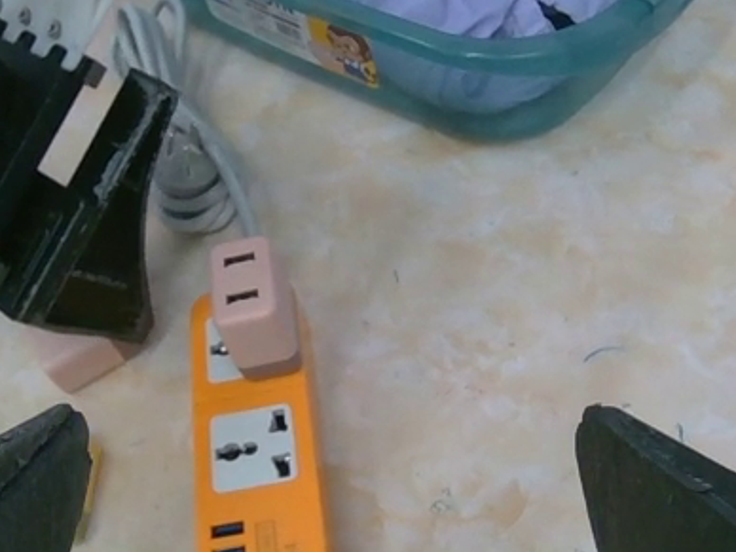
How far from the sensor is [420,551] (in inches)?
12.67

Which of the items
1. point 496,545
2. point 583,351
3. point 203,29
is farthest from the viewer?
point 203,29

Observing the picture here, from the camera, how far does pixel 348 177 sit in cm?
44.6

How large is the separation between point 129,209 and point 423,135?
194mm

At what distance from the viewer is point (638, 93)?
1.505 ft

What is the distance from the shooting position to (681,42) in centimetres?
48.0

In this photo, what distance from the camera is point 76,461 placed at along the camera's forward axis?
140 millimetres

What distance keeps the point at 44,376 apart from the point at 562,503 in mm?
247

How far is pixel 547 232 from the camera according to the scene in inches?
16.09

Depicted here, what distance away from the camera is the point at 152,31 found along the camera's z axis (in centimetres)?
47.8

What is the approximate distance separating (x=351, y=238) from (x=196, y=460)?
0.15m

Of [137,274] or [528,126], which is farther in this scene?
[528,126]

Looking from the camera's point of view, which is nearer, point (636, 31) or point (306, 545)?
point (306, 545)

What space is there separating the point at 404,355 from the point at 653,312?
115 millimetres

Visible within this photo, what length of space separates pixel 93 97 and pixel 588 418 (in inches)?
9.50

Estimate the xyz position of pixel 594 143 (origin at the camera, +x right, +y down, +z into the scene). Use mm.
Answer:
(120, -70, 440)

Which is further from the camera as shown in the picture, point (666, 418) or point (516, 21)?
point (516, 21)

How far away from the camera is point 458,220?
0.42 metres

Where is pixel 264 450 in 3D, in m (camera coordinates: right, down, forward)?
(-0.041, 0.069, 0.322)

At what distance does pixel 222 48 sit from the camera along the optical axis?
52.1 cm

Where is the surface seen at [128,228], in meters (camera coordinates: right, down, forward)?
(-0.094, -0.018, 0.322)

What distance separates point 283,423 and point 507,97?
0.20 metres

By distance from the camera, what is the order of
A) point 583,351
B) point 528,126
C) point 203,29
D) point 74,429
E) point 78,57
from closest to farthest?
point 74,429, point 78,57, point 583,351, point 528,126, point 203,29
